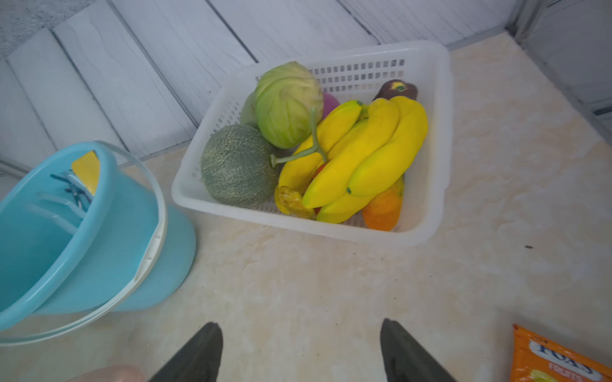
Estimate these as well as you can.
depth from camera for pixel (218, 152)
Its depth is about 27.7 cm.
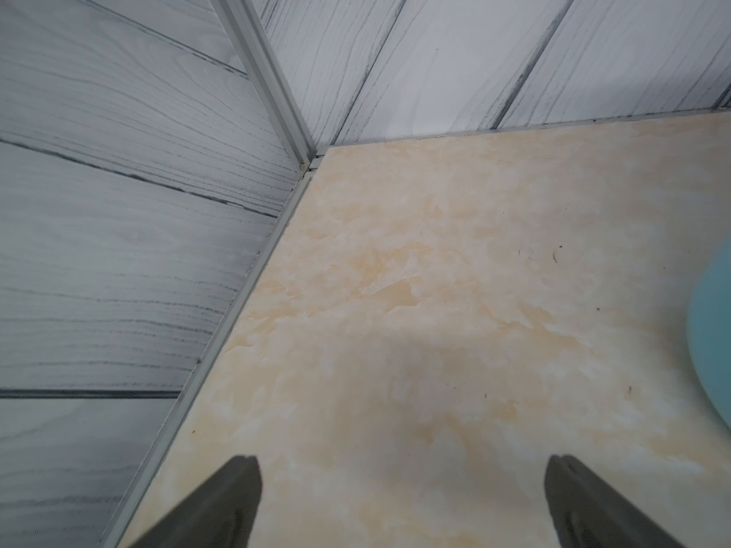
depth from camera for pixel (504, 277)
Its depth is about 23.3 cm.
